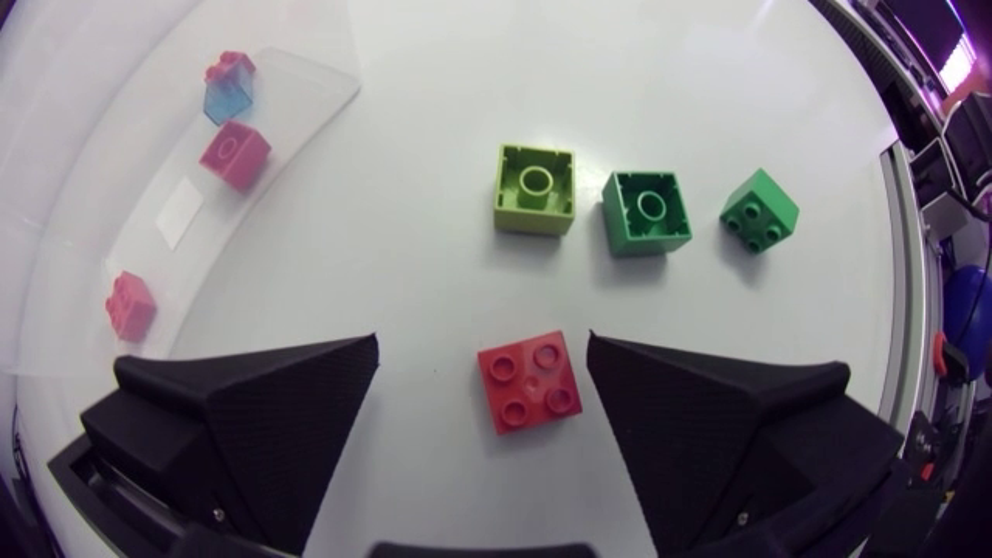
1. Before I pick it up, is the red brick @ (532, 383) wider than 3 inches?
no
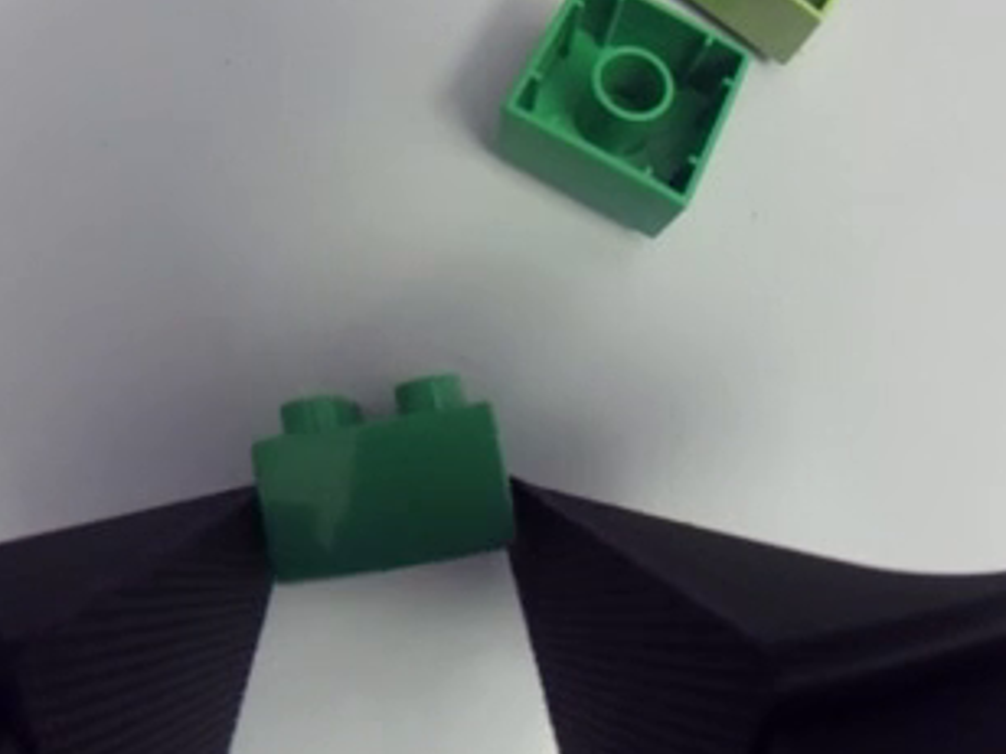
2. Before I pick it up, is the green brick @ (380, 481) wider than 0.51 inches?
yes
